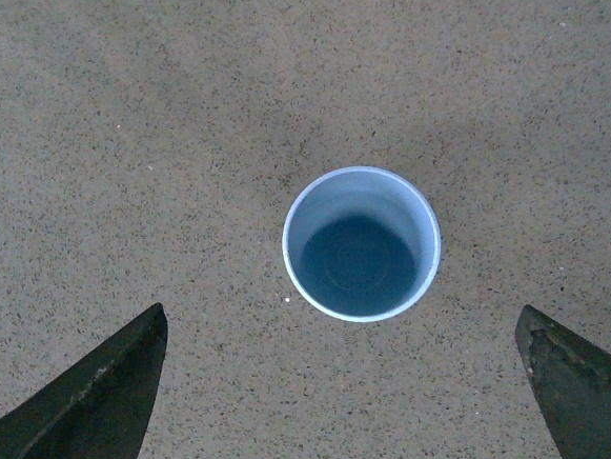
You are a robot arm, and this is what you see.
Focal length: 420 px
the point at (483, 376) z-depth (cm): 28
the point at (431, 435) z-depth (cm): 28
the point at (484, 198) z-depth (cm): 31
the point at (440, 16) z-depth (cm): 35
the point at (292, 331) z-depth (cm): 30
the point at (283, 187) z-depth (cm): 33
